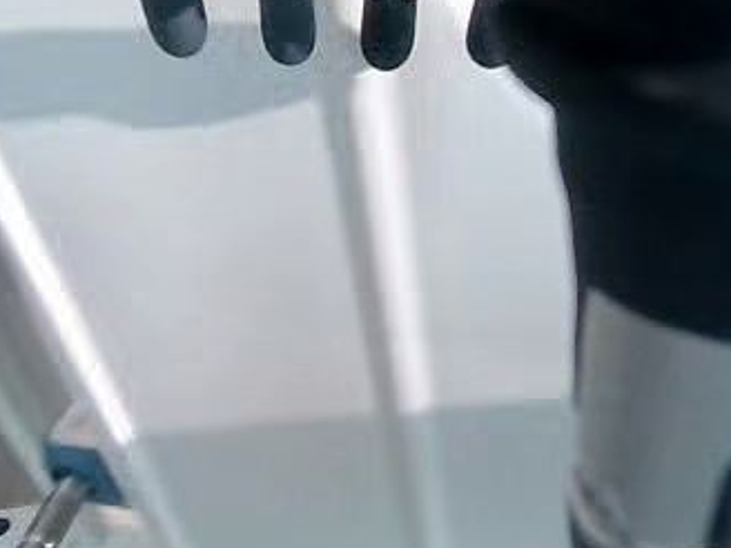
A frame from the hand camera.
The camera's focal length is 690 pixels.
* **depth of the point at (609,531) (centimeters):** 8.7
* **the point at (531,12) range from camera (centimeters):** 6.2
* **the point at (237,315) range from camera (centimeters):** 22.9
* **the point at (480,299) z distance from camera (centimeters):** 22.1
